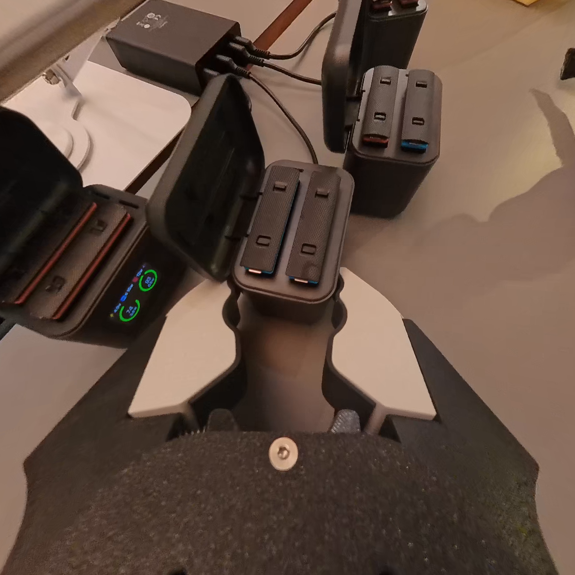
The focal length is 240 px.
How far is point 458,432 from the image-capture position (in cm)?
5.7

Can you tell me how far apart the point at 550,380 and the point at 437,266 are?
0.083m

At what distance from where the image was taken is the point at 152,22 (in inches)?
8.55

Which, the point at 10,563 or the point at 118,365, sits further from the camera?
the point at 118,365

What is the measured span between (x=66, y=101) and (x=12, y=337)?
20.5 cm

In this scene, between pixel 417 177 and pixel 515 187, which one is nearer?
pixel 417 177

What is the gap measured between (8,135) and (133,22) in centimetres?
22.1

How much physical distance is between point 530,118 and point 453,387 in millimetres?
261

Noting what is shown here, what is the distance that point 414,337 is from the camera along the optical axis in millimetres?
83

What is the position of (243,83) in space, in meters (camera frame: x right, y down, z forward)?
(-0.041, -0.191, 0.227)

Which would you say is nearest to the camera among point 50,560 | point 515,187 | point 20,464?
point 50,560

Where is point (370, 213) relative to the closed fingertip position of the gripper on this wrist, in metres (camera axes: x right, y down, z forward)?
(0.059, -0.042, 0.025)

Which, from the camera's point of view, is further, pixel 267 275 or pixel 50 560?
pixel 267 275

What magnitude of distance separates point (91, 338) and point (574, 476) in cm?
24.0

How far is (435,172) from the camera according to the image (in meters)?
0.183

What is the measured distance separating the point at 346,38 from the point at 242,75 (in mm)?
161

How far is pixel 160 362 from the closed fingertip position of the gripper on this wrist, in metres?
0.087

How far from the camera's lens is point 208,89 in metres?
0.091

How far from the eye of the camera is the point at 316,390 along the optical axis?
0.445 ft

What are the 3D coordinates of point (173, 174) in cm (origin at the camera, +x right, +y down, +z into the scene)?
(-3.7, -3.7, 7.8)

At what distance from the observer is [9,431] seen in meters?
0.133

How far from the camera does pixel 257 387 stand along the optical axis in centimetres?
13.7

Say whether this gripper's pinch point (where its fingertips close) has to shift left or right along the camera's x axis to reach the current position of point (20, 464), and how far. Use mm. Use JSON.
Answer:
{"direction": "left", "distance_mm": 139}

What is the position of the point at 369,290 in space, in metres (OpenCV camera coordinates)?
(0.036, 0.002, 0.107)

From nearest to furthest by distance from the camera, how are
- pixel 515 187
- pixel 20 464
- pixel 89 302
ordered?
pixel 89 302 → pixel 20 464 → pixel 515 187

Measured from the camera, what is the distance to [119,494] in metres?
0.043

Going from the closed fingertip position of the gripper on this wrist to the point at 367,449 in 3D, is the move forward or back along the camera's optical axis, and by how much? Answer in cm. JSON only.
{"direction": "back", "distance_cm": 9.4}
